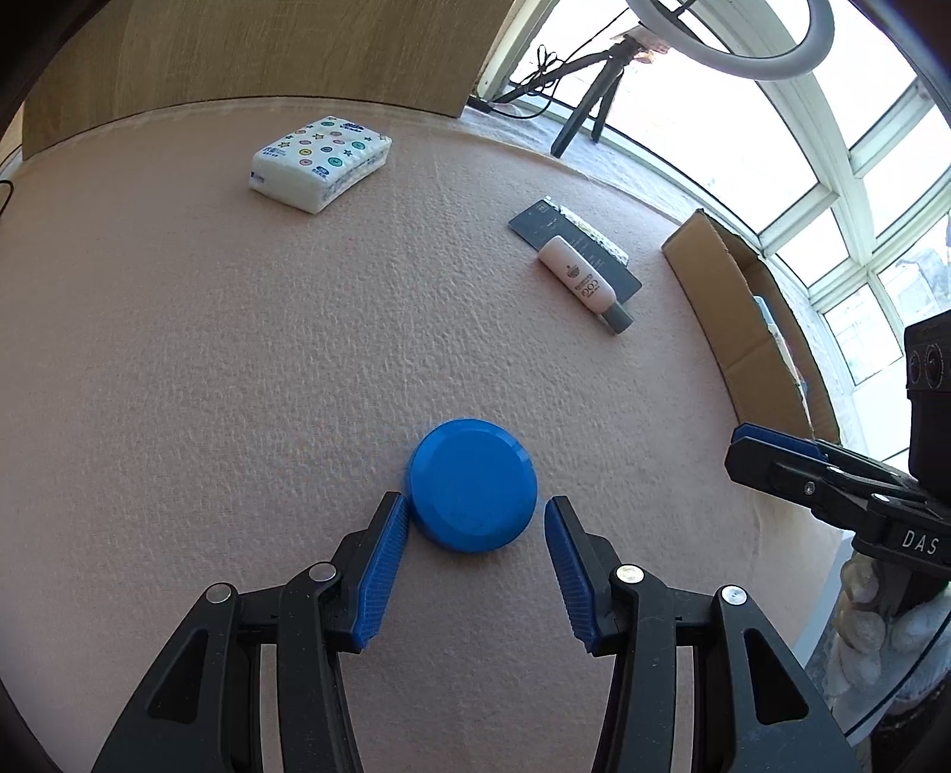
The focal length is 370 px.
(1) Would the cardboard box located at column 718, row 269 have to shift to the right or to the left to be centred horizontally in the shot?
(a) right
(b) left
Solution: (b) left
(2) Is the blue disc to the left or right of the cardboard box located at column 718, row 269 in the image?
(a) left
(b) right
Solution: (a) left
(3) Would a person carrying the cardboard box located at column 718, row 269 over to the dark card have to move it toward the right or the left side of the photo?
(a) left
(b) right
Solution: (a) left
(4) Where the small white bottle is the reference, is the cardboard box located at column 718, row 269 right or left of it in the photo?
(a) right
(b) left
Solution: (a) right
